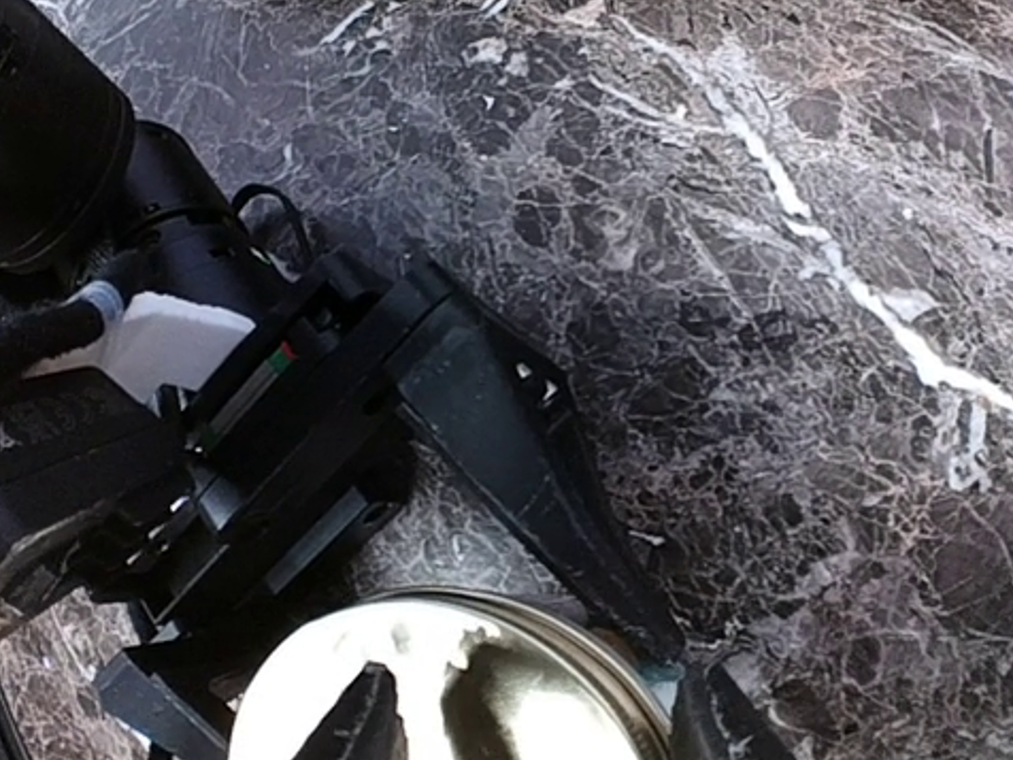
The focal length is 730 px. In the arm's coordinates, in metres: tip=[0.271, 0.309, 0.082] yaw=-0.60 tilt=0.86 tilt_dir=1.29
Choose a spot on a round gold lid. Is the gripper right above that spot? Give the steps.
Round gold lid: at (528, 739)
Spot straight below the gripper: (543, 695)
Offset right in the picture ≈ -0.003 m
Offset up in the picture ≈ -0.008 m
Picture right, in the arm's axes = (cos(yaw), sin(yaw)) = (cos(-0.60), sin(-0.60)) = (0.825, -0.565)
Picture up, in the arm's axes = (-sin(yaw), cos(yaw)) = (0.565, 0.825)
Move = offset right * picture right + offset up * picture up = -0.003 * (0.825, -0.565) + (-0.008) * (0.565, 0.825) = (-0.007, -0.005) m
Target = tip + move = (0.271, 0.309) + (-0.007, -0.005) = (0.264, 0.304) m
Length of the move = sqrt((-0.007)^2 + (-0.005)^2) = 0.009 m
Lined up (within 0.02 m)? 0.009 < 0.02, so yes
